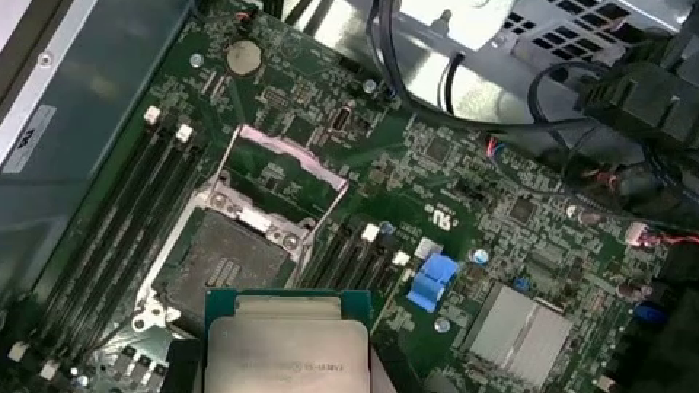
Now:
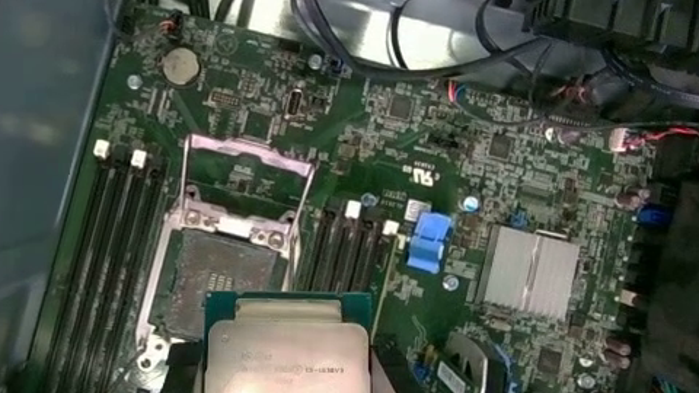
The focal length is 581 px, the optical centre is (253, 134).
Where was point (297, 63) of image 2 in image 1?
[352, 83]
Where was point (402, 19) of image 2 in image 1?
[460, 67]
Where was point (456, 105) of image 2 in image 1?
[491, 161]
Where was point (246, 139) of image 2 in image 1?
[289, 141]
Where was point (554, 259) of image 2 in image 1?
[545, 329]
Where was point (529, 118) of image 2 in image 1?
[555, 191]
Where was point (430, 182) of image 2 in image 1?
[447, 226]
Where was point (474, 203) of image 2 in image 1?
[483, 256]
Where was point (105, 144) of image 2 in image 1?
[156, 111]
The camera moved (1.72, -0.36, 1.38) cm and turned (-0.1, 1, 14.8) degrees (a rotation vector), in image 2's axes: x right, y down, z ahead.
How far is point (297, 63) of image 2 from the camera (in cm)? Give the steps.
Match in image 1: (352, 83)
Lens distortion: small
Corrected for the turn = (352, 83) rotated by (0.1, -1, -14.8) degrees = (325, 60)
Parallax in x = 325 - 297 = 28 px
Pixels from centre = 325 - 253 = 72 px
Depth = (focal length × move right - pixels from centre × move ahead) / parallax = (581 × 1.72 - 72 × 1.38) / 28 = (999.32 - 99.36) / 28 = 899.96 / 28 = 32.1 cm
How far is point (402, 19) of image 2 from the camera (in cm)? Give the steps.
Match in image 1: (460, 67)
Lens distortion: small
Corrected for the turn = (460, 67) rotated by (0.1, -1, -14.8) degrees = (425, 17)
Parallax in x = 425 - 402 = 23 px
Pixels from centre = 425 - 253 = 172 px
Depth = (focal length × move right - pixels from centre × move ahead) / parallax = (581 × 1.72 - 172 × 1.38) / 23 = (999.32 - 237.36) / 23 = 761.96 / 23 = 33.1 cm
